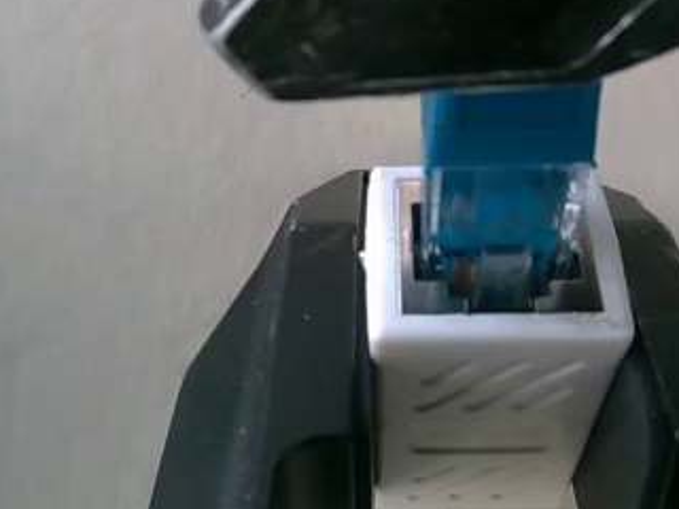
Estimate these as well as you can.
How far is pixel (77, 121) away from the white coupler at (489, 370)?
6 centimeters
the white coupler at (489, 370) vs pixel (5, 30), which is further away
pixel (5, 30)
How far apart, point to point, are pixel (312, 285) and pixel (556, 497)?
3 centimeters
How far is pixel (467, 410) to pixel (51, 34)?
7 centimeters
Would you say pixel (467, 410) or pixel (77, 121) is farther from the camera?
pixel (77, 121)
